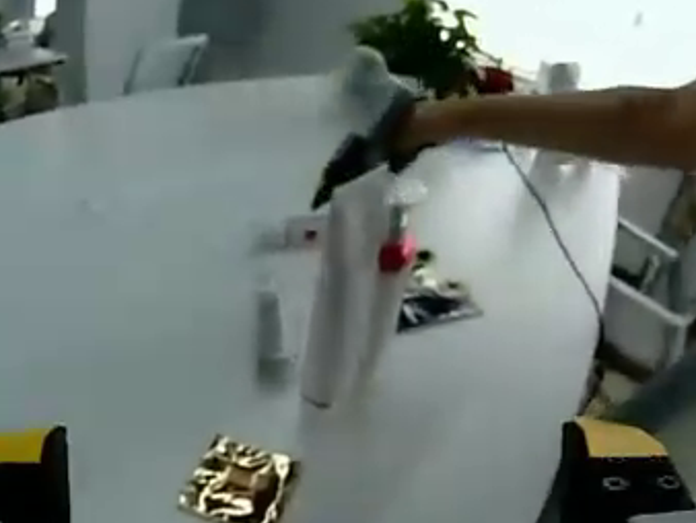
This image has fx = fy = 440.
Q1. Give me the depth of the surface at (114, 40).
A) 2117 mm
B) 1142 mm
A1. A

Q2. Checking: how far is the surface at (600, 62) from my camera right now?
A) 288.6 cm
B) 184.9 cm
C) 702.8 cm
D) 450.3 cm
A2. B

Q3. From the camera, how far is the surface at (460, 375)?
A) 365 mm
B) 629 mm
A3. A

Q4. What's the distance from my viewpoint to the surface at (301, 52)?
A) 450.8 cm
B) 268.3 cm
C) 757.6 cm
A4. B

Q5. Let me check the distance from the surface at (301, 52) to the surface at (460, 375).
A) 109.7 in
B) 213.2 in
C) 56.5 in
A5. A

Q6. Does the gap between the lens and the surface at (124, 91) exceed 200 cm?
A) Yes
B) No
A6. B

